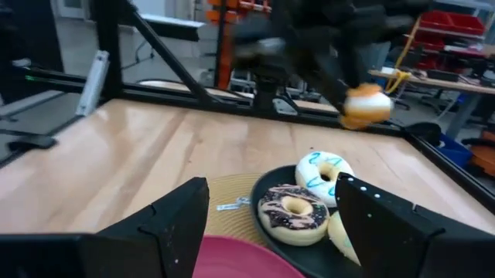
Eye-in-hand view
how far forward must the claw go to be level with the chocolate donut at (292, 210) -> Around 152mm forward.
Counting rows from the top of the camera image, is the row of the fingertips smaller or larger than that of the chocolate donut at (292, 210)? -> The row number is smaller for the fingertips.
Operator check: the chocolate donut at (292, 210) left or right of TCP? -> My answer: right.
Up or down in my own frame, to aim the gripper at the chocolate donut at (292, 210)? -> You'd move down.
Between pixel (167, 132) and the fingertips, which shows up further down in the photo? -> The fingertips are further down in the photo.
